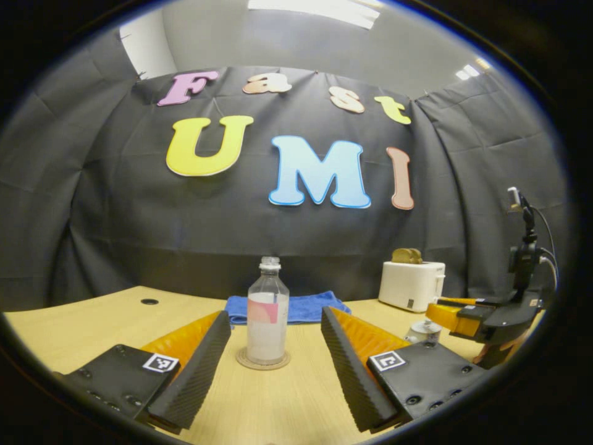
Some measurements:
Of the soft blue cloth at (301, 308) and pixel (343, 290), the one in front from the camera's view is the soft blue cloth at (301, 308).
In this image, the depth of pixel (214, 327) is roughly 10cm.
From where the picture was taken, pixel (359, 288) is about 69cm away.
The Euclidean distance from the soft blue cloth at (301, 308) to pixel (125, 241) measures 68cm.
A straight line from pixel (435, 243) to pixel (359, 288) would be 49cm long.
